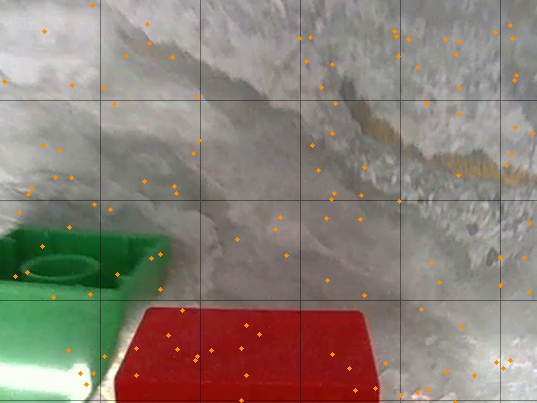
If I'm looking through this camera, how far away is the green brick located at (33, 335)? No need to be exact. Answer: 89 mm
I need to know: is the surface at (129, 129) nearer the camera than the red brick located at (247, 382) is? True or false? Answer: false
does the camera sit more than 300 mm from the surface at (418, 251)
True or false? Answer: false
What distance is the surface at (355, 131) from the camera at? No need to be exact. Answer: 113 mm
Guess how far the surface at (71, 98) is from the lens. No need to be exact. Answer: 115 mm
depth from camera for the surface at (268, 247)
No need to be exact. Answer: 118 mm
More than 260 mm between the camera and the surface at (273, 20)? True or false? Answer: false
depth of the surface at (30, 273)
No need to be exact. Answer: 104 mm
